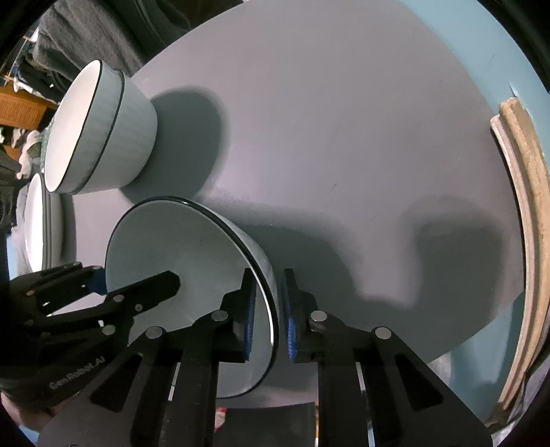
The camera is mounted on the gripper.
Please tell me the depth of the surface at (244, 81) as seen from the camera.

133 millimetres

Please tell me the depth of the surface at (154, 131) as seen from the camera.

145 millimetres

Please tell me the depth of the surface at (148, 72) as seen from the camera.

159 millimetres

Please tell me the depth of the surface at (155, 244) as seen from the camera.

125 millimetres

Please tell me the depth of the surface at (347, 180) as seen from the camera.

119 millimetres

Please tell me the depth of the surface at (129, 302) as seen from the camera.

93 millimetres

Give me the range from the camera to the surface at (160, 175).

151 millimetres

